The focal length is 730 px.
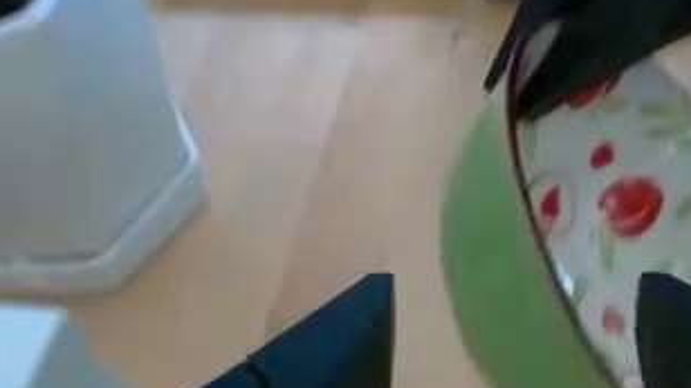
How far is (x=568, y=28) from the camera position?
182 mm

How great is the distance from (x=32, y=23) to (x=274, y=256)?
0.497ft

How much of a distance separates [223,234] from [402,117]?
116 millimetres

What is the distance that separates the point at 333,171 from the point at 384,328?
29.5 cm

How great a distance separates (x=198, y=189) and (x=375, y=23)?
16.3 centimetres

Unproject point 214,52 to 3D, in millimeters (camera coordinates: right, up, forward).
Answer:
(-81, 89, 469)

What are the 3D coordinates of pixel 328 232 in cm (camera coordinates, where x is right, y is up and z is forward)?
(-0.7, -1.9, 36.2)

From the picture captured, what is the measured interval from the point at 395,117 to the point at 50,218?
0.595 ft

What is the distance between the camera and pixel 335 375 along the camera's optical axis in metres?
0.073

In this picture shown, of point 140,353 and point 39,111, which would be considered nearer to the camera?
point 39,111

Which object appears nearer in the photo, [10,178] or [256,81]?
[10,178]

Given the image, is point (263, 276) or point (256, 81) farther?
point (256, 81)

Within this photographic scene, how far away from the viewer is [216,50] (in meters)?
0.470

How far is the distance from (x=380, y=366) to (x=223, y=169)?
31.9cm

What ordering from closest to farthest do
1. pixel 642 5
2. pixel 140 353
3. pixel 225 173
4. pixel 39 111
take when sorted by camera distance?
pixel 642 5
pixel 39 111
pixel 140 353
pixel 225 173

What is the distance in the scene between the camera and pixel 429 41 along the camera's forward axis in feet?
1.450

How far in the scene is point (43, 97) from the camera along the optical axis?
0.914 feet

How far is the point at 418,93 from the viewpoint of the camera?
16.37 inches

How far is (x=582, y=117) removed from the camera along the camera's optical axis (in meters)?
0.231

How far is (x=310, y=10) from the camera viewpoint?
48.3 centimetres

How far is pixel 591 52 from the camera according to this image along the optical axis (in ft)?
0.589

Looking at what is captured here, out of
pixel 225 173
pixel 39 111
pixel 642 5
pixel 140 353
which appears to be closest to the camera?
pixel 642 5

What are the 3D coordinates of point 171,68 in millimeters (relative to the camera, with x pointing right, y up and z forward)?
(-106, 78, 466)
